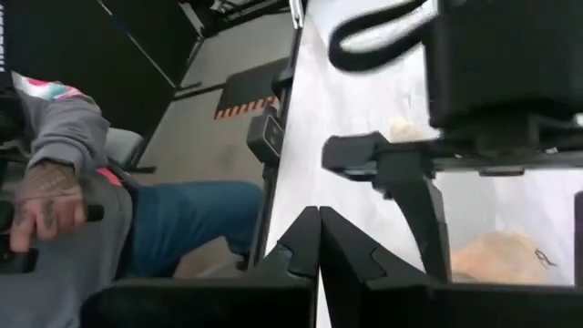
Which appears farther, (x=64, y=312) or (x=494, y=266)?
(x=64, y=312)

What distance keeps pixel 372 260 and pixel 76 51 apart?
2.301 meters

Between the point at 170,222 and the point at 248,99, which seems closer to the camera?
the point at 170,222

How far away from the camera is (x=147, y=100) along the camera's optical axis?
7.291 feet

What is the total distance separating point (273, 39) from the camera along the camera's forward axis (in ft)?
7.805

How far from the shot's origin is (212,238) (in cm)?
79.8

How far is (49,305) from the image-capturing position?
500 mm

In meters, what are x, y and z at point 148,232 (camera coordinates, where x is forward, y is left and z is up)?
(0.685, 0.334, -0.158)

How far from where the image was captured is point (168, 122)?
2255 millimetres

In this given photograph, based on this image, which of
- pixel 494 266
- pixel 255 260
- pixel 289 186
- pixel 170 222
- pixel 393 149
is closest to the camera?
pixel 393 149

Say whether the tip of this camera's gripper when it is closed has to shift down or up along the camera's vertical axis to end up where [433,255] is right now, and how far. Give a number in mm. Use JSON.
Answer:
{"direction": "down", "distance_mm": 30}

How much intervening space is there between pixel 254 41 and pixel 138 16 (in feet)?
2.948

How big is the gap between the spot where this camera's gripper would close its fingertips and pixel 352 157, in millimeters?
71

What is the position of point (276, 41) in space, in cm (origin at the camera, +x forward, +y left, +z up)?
(233.8, 12.3, 98.4)

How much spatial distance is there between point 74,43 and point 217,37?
4.312 feet

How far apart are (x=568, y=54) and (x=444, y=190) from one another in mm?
201

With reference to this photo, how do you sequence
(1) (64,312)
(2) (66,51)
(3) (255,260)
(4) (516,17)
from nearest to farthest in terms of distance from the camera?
(4) (516,17), (3) (255,260), (1) (64,312), (2) (66,51)

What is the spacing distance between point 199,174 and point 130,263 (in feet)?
3.647

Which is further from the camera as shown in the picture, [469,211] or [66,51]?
[66,51]

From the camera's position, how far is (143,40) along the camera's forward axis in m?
2.244

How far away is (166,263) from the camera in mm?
731

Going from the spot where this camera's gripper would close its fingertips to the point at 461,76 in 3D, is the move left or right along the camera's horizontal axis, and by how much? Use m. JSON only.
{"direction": "right", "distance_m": 0.050}

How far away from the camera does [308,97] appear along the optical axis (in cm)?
42.7

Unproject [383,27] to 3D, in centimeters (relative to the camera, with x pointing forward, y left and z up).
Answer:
(44.4, -13.9, 20.8)

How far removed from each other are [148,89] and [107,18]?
51.9cm

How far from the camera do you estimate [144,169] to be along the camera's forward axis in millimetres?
1985

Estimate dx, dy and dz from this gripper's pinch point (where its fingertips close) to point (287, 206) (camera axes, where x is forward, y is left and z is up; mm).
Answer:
(220, 16, -27)
